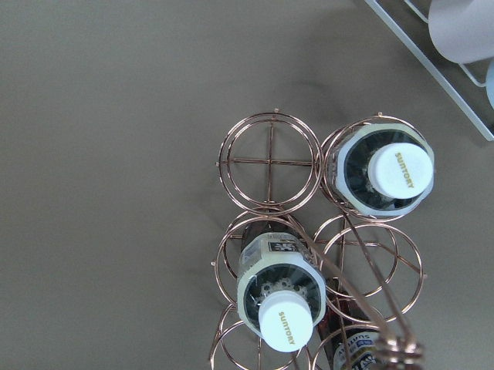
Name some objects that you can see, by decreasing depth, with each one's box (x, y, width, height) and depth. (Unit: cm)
- copper wire bottle rack: [209, 109, 217, 261]; 41.3 cm
- white cup: [428, 0, 66, 63]; 29.3 cm
- bottle with white cap: [237, 221, 89, 131]; 22.1 cm
- bottle with white cap: [327, 116, 107, 101]; 20.5 cm

